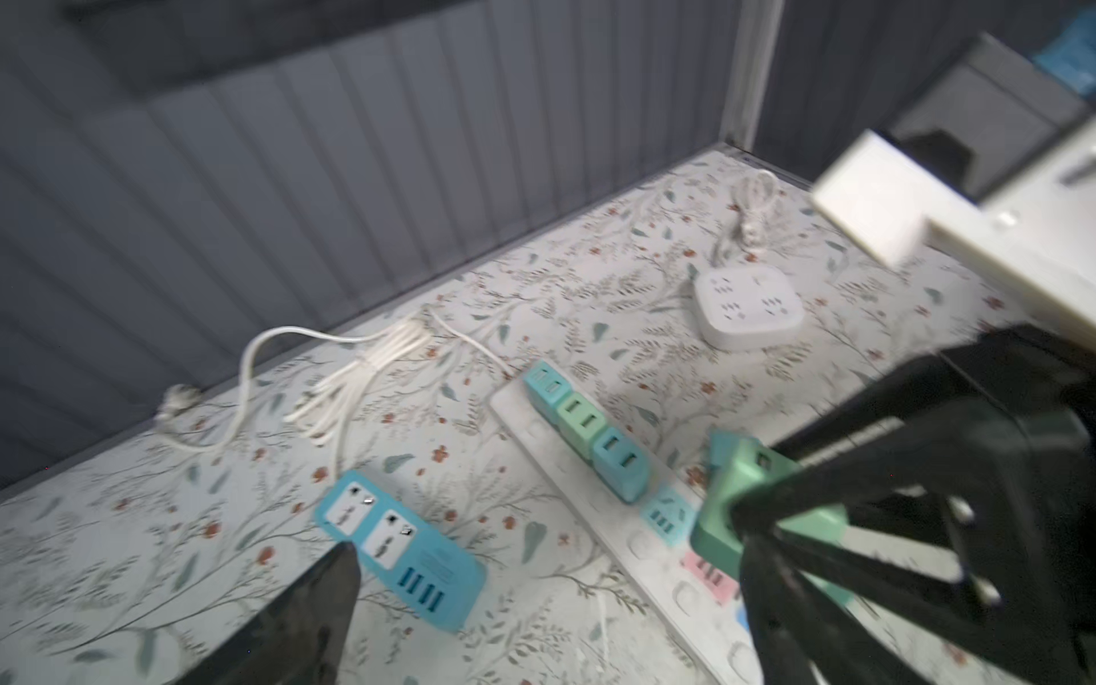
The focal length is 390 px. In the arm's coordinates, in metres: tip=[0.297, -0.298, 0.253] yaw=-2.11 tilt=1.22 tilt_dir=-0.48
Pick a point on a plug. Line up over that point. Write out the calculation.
Plug: at (746, 492)
Going straight down, the gripper lands at: (598, 667)
Gap right in the image: about 0.069 m
Gap up in the image: about 0.032 m
Image right, in the arm's axes = (cos(yaw), sin(yaw)) = (cos(-2.11), sin(-2.11)) = (-0.513, -0.858)
Image up, in the arm's axes = (-sin(yaw), cos(yaw)) = (0.858, -0.513)
Move = gap right * image right + gap up * image up = 0.069 * (-0.513, -0.858) + 0.032 * (0.858, -0.513) = (-0.008, -0.076) m
Target = tip + move = (0.297, -0.298) + (-0.008, -0.076) = (0.289, -0.374) m
Distance to move = sqrt((-0.008)^2 + (-0.076)^2) = 0.076 m
Lined up already (within 0.02 m)? 0.076 >= 0.02, so no
